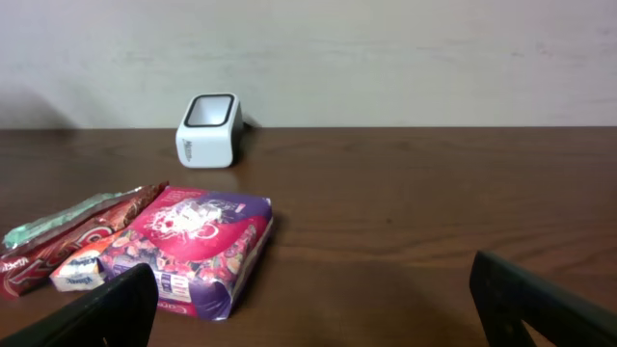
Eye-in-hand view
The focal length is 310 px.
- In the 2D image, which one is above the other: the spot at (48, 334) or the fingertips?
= the fingertips
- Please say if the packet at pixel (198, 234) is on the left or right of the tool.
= left
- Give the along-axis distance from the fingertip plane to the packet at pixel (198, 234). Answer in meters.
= 0.154
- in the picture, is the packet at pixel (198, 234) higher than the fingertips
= yes
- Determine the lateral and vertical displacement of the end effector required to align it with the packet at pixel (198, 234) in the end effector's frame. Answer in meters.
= left: 0.096, down: 0.093
